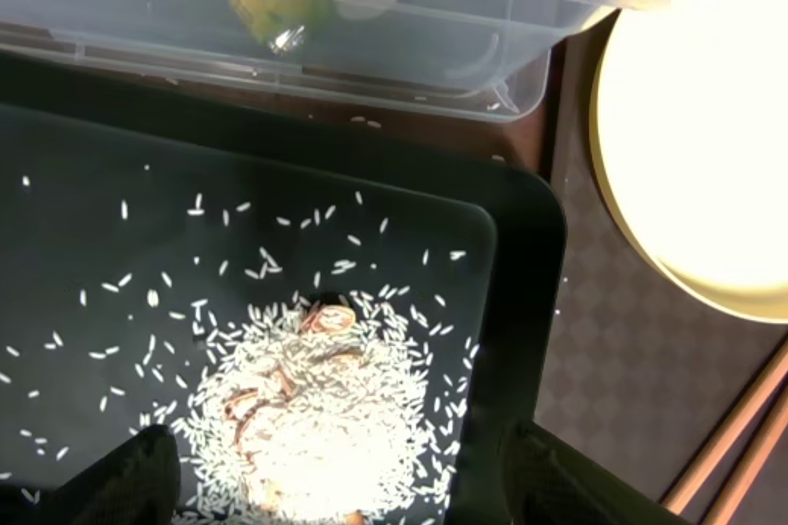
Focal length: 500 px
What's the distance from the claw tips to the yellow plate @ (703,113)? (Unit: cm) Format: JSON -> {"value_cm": 25.8}
